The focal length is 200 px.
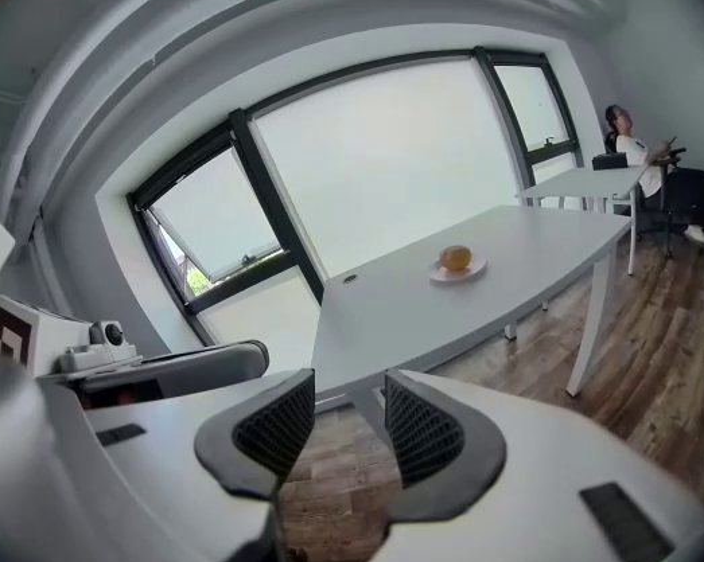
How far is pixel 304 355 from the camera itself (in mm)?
1354

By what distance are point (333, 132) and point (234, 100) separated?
542 mm

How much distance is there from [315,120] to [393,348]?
3.848ft

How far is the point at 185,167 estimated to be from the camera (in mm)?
865

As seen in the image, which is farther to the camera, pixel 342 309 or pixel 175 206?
pixel 175 206

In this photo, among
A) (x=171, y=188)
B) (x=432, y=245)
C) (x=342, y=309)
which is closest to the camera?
(x=342, y=309)

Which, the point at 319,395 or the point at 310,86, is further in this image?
the point at 310,86

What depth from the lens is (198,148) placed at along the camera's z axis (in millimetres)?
838

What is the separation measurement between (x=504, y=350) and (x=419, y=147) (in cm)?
126.2

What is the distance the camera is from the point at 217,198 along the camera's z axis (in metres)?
1.00

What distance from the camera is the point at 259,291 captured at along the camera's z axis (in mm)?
1176

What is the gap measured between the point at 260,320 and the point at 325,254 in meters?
0.60

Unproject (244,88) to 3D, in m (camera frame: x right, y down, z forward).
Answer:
(-0.505, -0.894, 0.648)

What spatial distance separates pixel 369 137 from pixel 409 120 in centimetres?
27.3

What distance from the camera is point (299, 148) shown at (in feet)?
3.13

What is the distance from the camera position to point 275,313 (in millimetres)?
1234

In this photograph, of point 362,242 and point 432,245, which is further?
point 362,242

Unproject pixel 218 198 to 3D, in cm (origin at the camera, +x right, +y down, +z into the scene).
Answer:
(-77.6, -47.2, 100.1)

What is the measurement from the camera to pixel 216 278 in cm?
117.7

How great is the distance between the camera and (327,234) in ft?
3.70

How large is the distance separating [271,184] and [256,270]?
0.48 meters

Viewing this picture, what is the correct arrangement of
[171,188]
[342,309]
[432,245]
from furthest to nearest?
[171,188], [432,245], [342,309]

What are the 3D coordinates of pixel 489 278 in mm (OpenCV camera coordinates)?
(295, -1, 392)
